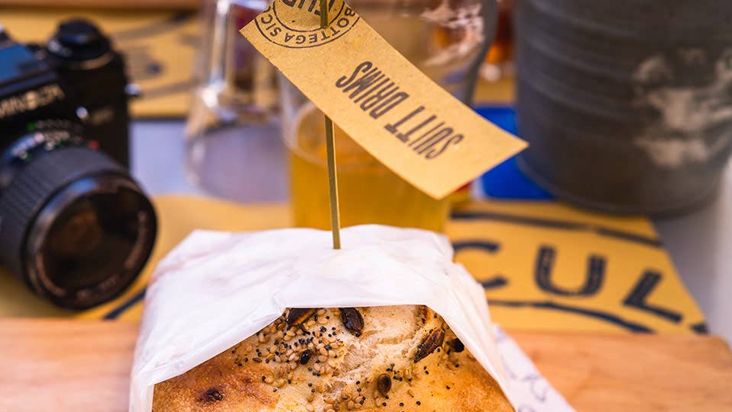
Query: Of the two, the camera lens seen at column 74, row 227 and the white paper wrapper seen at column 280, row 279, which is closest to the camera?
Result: The white paper wrapper
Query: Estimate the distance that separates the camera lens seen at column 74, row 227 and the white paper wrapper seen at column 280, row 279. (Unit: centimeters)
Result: Approx. 13 centimeters
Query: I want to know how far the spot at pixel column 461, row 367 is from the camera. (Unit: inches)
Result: Approx. 19 inches
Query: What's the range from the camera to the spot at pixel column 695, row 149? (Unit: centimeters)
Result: Approx. 65 centimeters
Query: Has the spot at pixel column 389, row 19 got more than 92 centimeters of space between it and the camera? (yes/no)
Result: No
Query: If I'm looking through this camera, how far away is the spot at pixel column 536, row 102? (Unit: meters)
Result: Approx. 0.67 meters
